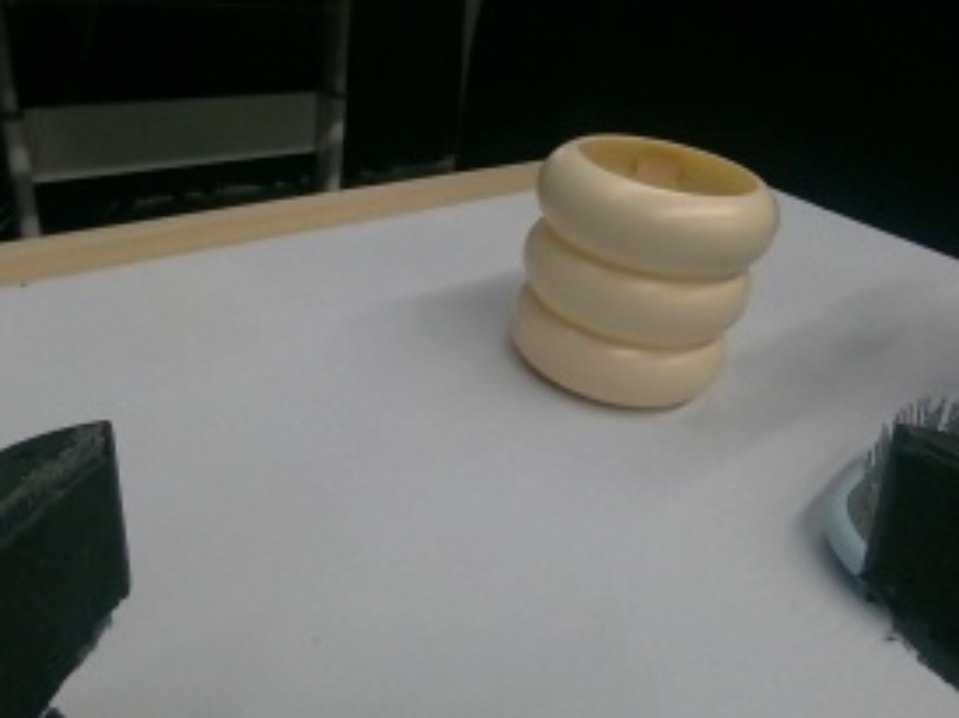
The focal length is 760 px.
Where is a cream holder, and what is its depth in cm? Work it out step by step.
Pixel: (652, 232)
Endpoints: (527, 249), (746, 295)
Span in pixels = sqrt((746 - 527)^2 + (295 - 249)^2) = 224 px
Real span: about 9.5 cm
Distance = focal length * real span / span in pixels = 760 * 9.5 / 224 = 32.2 cm
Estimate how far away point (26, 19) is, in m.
1.48
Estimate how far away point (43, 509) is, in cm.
6.9
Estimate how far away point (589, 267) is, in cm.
31.5
